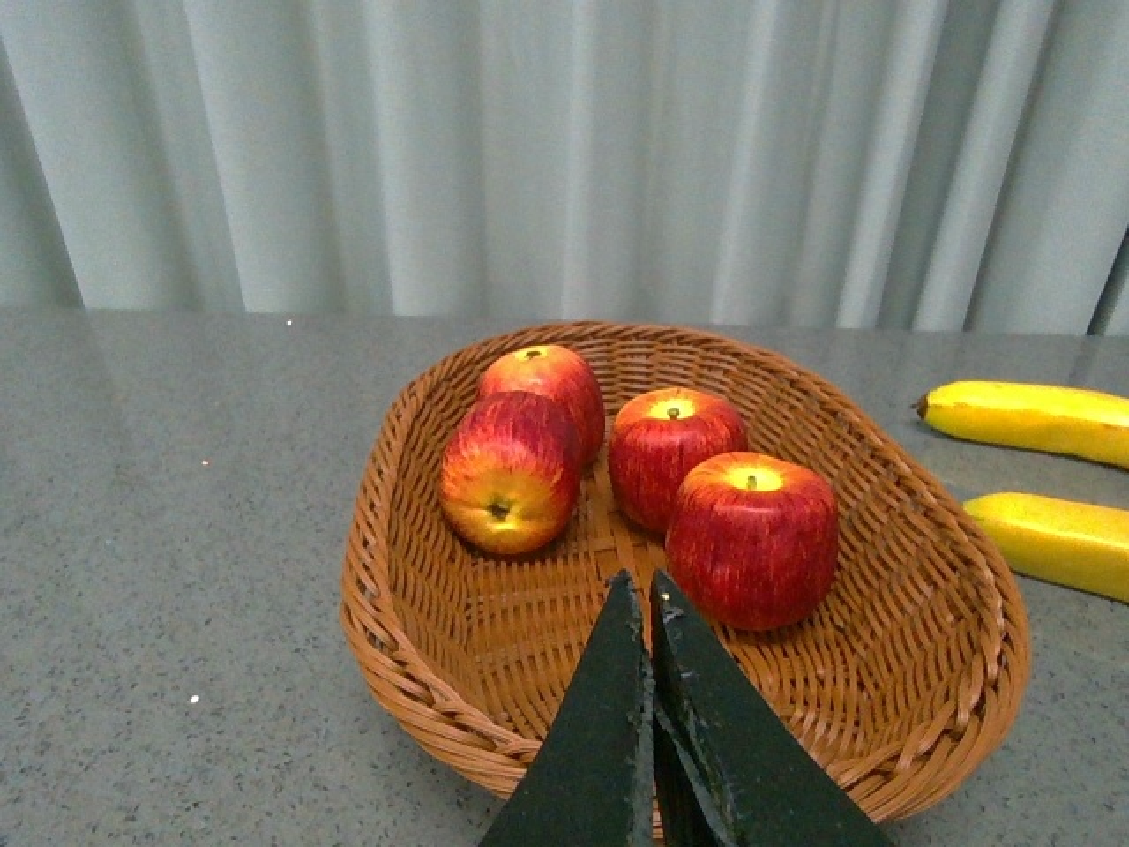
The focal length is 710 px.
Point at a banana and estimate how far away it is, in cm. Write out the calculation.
Position in the image: (1068, 542)
Endpoints: (1041, 578), (1055, 498)
Apparent size = sqrt((1055 - 1041)^2 + (578 - 498)^2) = 81 px
True size: about 4.0 cm
Distance from the camera = focal length * true size / apparent size = 710 * 4.0 / 81 = 35.1 cm
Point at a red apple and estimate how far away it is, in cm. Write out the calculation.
Position in the image: (512, 457)
Endpoints: (509, 392), (509, 553)
Apparent size = 553 - 392 = 161 px
True size: about 7.4 cm
Distance from the camera = focal length * true size / apparent size = 710 * 7.4 / 161 = 32.6 cm
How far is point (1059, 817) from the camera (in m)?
0.240
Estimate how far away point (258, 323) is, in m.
0.646
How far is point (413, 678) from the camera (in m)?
0.200
